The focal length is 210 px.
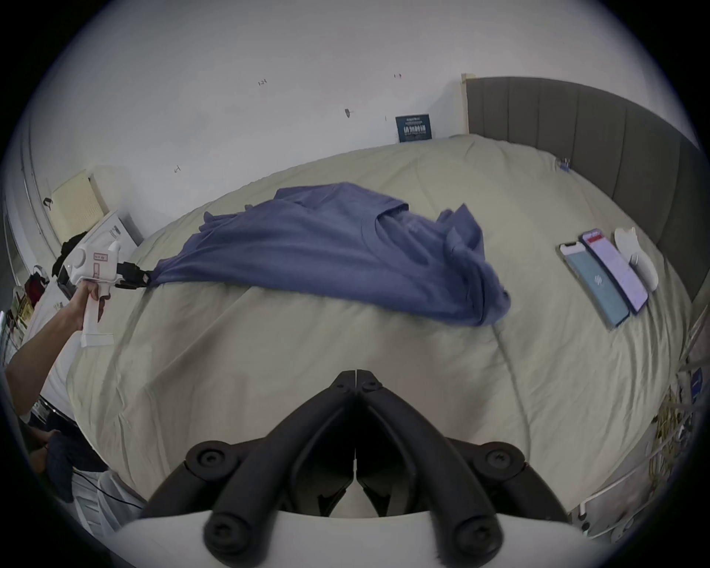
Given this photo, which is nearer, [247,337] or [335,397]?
[335,397]

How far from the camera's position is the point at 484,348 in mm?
158

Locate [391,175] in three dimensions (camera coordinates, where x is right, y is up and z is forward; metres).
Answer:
(0.084, 0.256, 0.447)

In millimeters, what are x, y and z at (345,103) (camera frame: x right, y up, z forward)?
(-46, 835, 734)

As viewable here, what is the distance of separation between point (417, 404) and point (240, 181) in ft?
3.927

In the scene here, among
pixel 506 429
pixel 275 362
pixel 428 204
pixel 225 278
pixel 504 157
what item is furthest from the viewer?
pixel 504 157

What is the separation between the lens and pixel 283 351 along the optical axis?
198mm

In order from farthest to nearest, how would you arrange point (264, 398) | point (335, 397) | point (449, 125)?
point (449, 125) > point (264, 398) > point (335, 397)

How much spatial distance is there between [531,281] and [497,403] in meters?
0.147

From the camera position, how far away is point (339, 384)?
0.092 meters

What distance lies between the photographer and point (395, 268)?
222mm

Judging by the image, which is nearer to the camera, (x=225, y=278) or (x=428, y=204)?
(x=225, y=278)

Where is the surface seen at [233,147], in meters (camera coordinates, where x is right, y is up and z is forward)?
(-0.612, 0.685, 0.792)

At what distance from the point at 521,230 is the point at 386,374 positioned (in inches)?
11.01

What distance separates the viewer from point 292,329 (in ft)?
0.704

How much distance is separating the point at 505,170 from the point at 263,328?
58.8 cm

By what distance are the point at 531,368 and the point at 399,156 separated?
0.622 meters

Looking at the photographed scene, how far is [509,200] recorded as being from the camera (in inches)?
11.53

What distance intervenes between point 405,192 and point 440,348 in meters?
0.305

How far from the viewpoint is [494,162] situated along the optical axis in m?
0.409

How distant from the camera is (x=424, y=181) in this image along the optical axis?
15.35 inches

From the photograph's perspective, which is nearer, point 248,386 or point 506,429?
point 506,429

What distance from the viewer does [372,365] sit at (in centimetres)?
17.3
